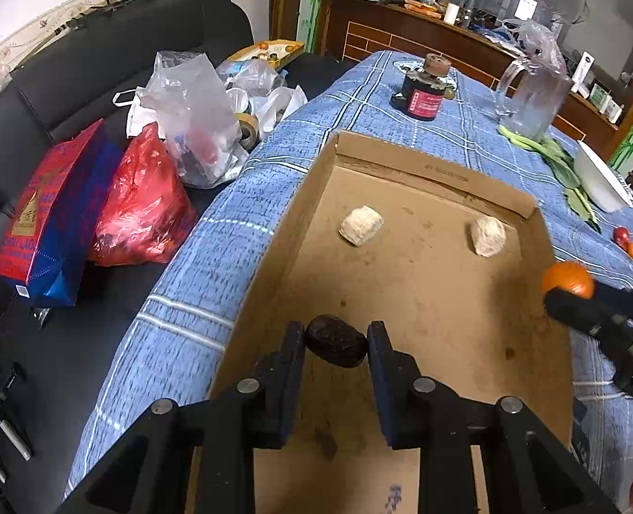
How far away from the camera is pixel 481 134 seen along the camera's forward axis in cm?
34.2

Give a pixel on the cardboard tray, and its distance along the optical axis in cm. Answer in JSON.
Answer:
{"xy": [432, 167], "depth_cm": 22.6}

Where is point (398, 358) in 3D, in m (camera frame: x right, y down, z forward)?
(0.027, 0.034, 0.090)

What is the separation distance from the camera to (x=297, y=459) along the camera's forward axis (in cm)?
12.6

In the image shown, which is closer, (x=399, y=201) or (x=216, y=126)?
(x=399, y=201)

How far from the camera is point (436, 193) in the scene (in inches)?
9.61

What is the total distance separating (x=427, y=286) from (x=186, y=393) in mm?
168

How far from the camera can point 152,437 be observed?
5.4 cm

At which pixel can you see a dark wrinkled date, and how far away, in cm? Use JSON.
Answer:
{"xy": [337, 347], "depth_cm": 11.5}

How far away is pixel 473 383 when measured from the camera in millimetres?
154

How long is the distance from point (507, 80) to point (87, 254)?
0.761 metres

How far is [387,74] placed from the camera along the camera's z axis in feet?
1.293

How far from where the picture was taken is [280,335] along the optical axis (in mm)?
165

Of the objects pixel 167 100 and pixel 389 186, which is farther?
pixel 167 100

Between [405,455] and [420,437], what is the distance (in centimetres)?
9.5

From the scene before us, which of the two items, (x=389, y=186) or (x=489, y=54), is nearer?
(x=389, y=186)

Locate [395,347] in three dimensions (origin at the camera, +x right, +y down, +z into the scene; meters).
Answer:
(0.047, 0.055, 0.165)

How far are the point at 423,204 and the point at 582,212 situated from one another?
0.282 meters

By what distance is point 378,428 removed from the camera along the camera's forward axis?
0.137 metres
